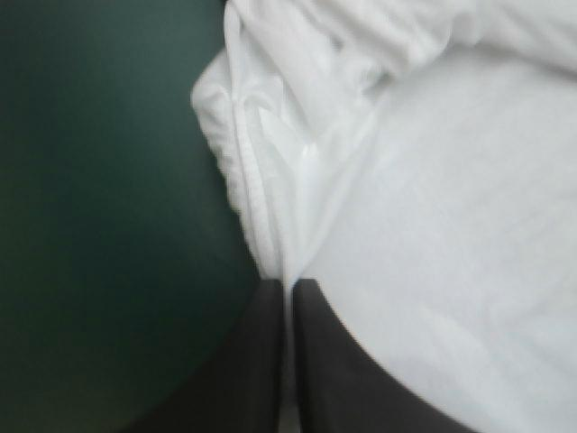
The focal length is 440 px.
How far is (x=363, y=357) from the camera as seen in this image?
8.0cm

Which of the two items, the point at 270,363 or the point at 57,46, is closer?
the point at 270,363

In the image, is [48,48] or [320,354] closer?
[320,354]

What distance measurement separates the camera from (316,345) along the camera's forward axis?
83 mm

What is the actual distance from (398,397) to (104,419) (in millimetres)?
191

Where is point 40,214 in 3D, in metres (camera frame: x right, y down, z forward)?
(-0.123, 0.010, 0.226)

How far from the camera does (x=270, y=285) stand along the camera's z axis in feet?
0.364

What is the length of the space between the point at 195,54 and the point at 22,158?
4.13 inches

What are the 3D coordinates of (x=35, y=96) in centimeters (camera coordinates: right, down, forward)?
(-13.1, -5.1, 23.7)

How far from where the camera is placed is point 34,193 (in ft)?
0.748

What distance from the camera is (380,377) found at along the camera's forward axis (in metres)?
0.073

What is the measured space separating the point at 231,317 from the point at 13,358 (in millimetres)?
103

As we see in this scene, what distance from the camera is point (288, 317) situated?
110 millimetres

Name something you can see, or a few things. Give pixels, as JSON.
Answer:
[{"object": "T-shirt", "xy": [433, 208]}]

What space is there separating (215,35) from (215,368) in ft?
0.700

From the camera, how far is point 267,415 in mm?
64

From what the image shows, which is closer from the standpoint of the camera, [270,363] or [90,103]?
[270,363]

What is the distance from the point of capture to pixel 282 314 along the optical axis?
0.336 ft
